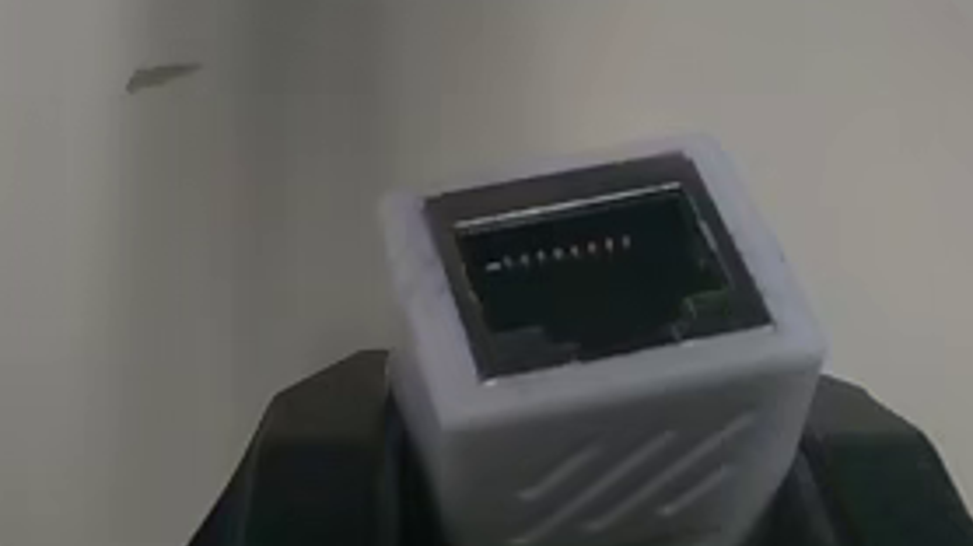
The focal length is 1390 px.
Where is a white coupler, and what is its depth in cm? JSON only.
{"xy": [589, 421], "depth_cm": 7.1}
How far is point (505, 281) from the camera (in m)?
0.08
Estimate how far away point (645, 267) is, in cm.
7.6
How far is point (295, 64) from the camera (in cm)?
13.0
